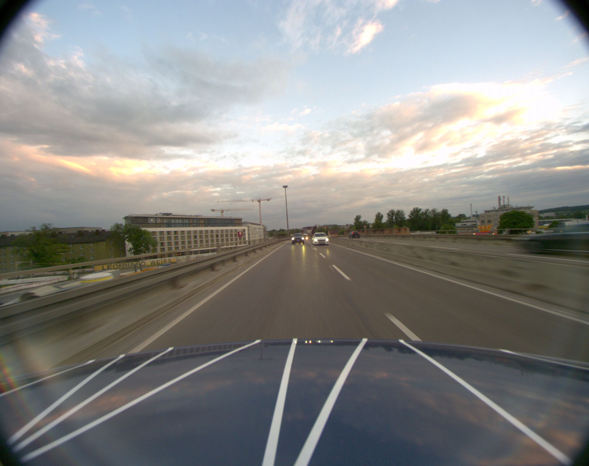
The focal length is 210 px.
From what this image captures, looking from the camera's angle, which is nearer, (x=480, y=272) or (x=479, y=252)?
(x=480, y=272)

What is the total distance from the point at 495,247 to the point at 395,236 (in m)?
18.3

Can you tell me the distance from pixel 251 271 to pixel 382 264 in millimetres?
6222

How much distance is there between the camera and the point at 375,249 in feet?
49.5

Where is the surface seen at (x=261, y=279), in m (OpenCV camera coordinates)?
(-1.24, 1.63, 7.59)

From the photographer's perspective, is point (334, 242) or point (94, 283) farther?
point (334, 242)

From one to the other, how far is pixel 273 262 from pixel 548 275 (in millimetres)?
10395

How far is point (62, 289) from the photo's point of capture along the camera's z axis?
119ft

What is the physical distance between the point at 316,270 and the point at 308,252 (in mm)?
8019

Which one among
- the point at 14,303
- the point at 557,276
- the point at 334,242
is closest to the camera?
the point at 557,276

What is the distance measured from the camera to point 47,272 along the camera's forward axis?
213 ft

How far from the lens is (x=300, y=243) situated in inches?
1182

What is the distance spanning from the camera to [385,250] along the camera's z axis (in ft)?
43.7

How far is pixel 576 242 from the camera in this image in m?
8.28

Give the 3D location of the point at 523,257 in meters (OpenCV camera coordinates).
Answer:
(10.63, 1.01, 9.63)

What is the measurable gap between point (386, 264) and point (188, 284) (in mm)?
8344

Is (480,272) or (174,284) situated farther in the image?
(480,272)

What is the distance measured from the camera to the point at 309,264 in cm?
1069

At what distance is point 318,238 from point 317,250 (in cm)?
828

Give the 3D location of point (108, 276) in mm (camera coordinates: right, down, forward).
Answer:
(-19915, 4381, 22013)

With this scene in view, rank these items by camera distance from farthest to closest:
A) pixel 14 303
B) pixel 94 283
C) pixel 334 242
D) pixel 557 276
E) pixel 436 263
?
1. pixel 14 303
2. pixel 334 242
3. pixel 94 283
4. pixel 436 263
5. pixel 557 276

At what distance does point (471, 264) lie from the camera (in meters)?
6.71

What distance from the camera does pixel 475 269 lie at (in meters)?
6.54
